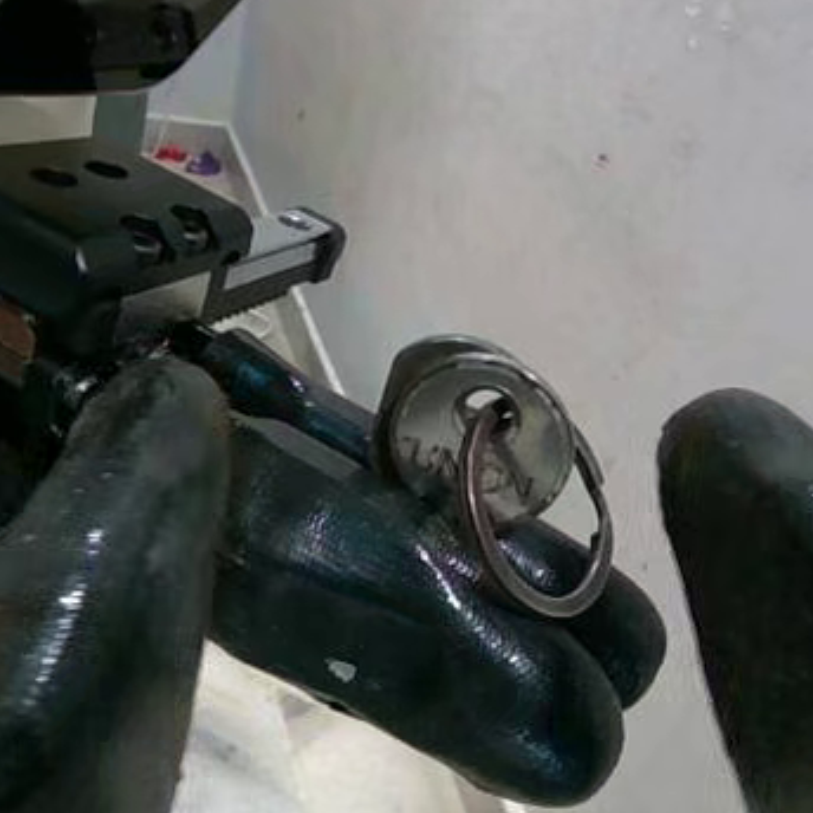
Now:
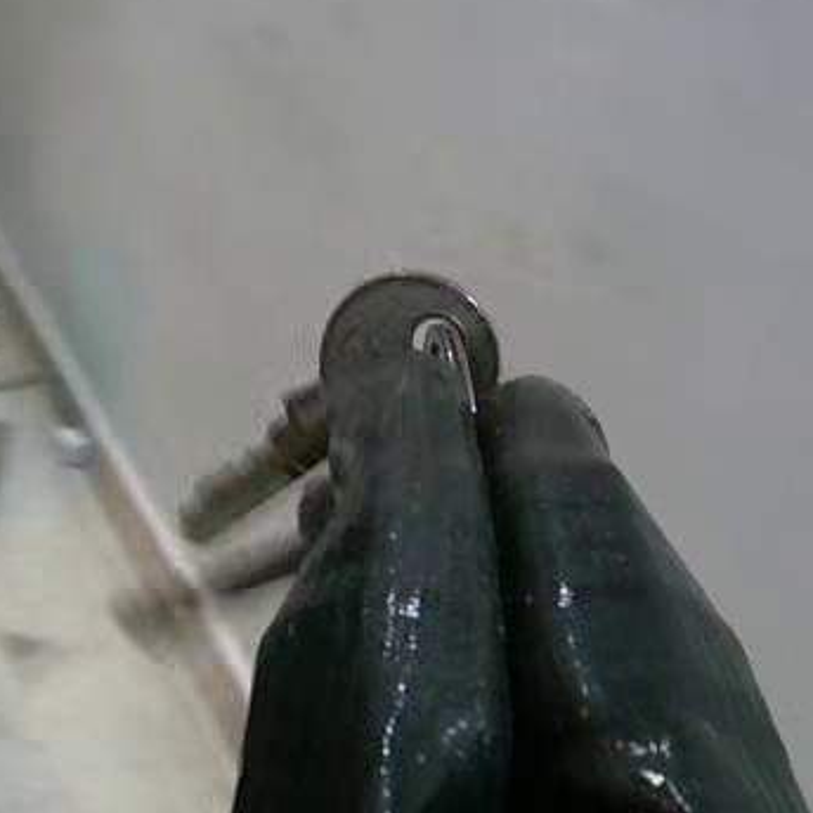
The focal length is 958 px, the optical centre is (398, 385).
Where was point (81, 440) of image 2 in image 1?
hidden
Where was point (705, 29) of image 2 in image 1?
out of view
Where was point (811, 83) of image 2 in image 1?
out of view
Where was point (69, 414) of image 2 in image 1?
hidden
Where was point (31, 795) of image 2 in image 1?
out of view
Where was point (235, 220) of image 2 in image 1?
[542, 330]
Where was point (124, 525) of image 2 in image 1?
hidden
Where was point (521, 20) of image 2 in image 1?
out of view
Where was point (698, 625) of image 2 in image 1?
on the gripper
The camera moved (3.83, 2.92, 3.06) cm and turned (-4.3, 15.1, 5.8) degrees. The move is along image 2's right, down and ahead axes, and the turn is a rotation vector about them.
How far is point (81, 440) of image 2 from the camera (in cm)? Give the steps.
In image 1: hidden, so can't triangulate
Depth ≈ 124.1 cm
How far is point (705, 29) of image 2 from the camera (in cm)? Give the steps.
In image 1: out of view, so can't triangulate
Depth ≈ 50.1 cm
